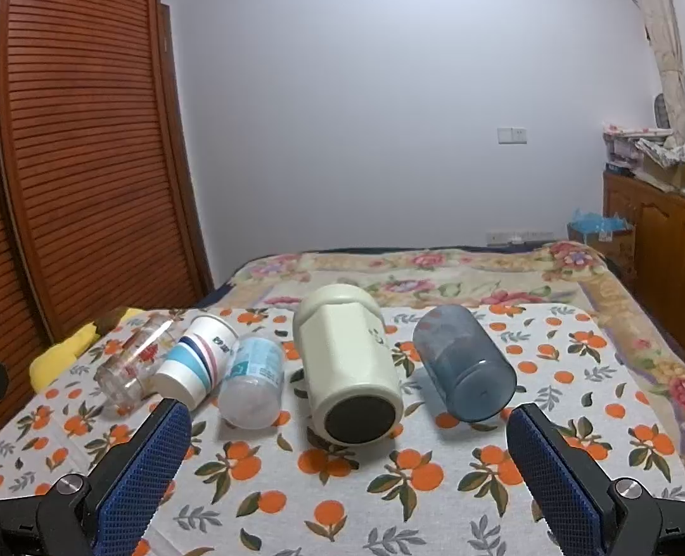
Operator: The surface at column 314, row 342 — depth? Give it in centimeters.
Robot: about 32.1 centimeters
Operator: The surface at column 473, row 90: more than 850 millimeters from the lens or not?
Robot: yes
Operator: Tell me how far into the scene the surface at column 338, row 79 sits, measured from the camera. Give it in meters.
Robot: about 2.013 meters
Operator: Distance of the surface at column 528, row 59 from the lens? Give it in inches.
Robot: about 69.8 inches
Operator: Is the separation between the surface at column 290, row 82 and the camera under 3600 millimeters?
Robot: yes
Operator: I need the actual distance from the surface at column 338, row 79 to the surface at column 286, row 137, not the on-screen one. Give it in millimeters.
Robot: about 460 millimeters
